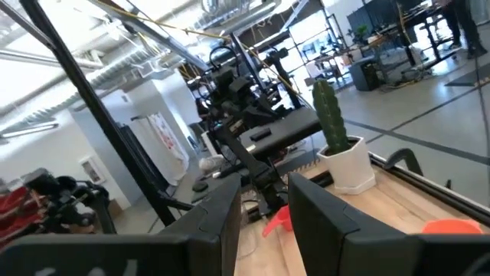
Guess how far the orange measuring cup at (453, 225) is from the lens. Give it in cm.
approximately 44.9 cm
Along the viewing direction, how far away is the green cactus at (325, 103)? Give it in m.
approximately 0.753 m
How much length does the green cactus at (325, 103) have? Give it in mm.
approximately 226 mm
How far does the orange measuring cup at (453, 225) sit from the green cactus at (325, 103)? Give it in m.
approximately 0.424 m
